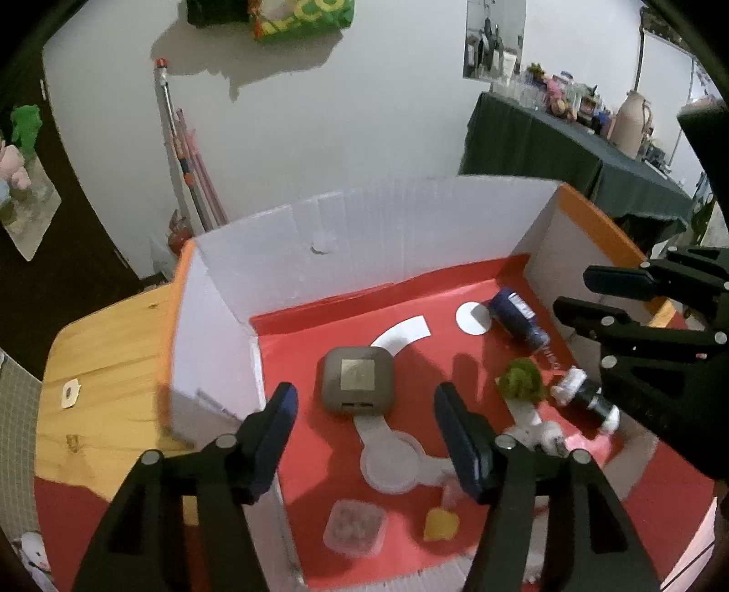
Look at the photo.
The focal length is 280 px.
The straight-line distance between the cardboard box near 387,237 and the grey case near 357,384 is 10.2 cm.
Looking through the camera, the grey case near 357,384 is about 18.0 cm away.
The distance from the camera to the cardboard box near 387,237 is 18.7 cm.
